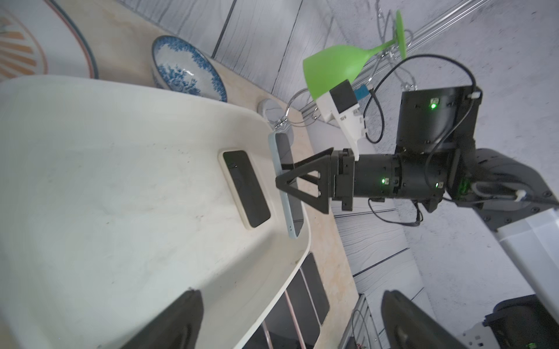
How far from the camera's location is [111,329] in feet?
0.604

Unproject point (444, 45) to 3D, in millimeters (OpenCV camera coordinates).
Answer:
(483, -401, 597)

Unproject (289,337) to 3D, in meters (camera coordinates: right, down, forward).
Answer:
(0.006, 0.265, 0.364)

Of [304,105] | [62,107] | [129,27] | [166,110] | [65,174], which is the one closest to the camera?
[62,107]

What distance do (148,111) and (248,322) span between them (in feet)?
0.848

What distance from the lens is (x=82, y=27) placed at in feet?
0.811

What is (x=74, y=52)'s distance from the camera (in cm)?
22.0

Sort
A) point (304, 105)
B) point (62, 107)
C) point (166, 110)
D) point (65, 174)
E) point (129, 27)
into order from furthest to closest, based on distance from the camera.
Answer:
point (304, 105) → point (129, 27) → point (166, 110) → point (65, 174) → point (62, 107)

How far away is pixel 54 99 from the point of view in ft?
0.501

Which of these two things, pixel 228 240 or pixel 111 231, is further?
pixel 228 240

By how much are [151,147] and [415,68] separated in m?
0.772

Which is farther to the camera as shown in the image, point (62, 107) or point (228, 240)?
point (228, 240)

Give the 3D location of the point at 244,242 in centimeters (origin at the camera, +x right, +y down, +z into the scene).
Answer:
(-7.5, 9.6, 34.8)

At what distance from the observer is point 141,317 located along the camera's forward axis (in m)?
0.206

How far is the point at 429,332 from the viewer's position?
0.065 meters

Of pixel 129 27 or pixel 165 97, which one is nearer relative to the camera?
pixel 165 97

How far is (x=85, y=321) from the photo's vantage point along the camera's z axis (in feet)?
0.564

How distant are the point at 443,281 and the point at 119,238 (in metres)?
0.843

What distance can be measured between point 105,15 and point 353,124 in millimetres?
372

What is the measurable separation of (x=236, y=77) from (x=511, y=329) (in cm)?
67.2

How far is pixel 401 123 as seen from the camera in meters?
0.220

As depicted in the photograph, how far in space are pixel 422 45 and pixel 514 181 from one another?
0.640m

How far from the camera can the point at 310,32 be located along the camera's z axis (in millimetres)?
502
